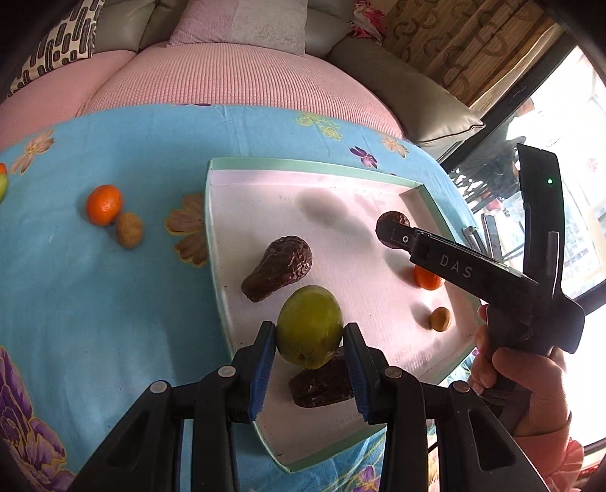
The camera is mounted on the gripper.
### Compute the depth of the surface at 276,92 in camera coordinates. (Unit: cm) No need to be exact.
The camera is 33 centimetres from the surface at 276,92.

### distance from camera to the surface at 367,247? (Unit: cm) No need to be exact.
23 centimetres from the camera.

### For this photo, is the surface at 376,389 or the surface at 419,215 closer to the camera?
The surface at 376,389, it seems.

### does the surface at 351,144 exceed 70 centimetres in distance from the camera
no

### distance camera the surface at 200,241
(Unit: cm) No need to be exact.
I'd say 17 centimetres.

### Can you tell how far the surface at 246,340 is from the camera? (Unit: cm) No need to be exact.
Around 15 centimetres.

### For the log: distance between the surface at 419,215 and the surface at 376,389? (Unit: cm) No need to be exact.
Approximately 30 centimetres.

